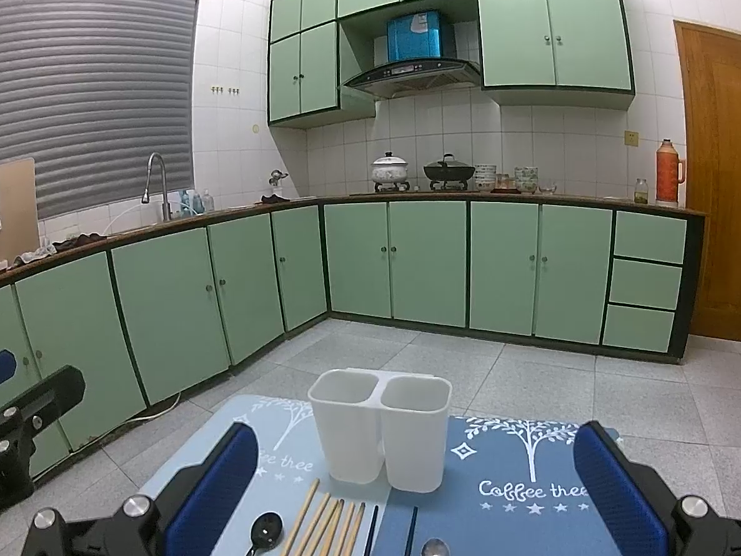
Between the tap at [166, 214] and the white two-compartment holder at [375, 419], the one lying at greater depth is the tap.
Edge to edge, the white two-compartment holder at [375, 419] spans 143mm.
